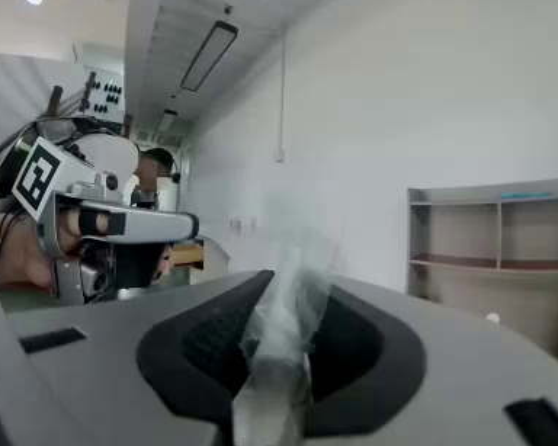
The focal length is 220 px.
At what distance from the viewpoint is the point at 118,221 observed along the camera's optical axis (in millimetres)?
178

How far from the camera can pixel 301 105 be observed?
1365mm

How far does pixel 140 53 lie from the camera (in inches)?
62.45

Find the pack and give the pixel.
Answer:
(281, 356)

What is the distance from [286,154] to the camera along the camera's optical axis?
59.81 inches

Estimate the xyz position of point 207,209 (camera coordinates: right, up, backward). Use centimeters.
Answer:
(-98.2, 15.6, -297.4)

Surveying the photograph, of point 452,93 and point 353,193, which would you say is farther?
point 353,193

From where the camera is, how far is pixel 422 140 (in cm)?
76.8

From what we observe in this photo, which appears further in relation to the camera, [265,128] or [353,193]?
[265,128]

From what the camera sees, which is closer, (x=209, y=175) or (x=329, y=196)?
(x=329, y=196)

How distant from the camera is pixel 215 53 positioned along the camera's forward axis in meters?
1.442

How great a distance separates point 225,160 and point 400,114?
2023 mm

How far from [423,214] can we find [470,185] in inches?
8.46

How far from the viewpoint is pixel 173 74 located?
2270 mm

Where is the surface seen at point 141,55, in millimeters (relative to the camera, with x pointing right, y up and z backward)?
(-1481, 1619, -1647)

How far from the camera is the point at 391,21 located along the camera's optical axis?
2.450 feet

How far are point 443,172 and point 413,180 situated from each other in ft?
0.442

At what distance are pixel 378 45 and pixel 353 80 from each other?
23.8cm
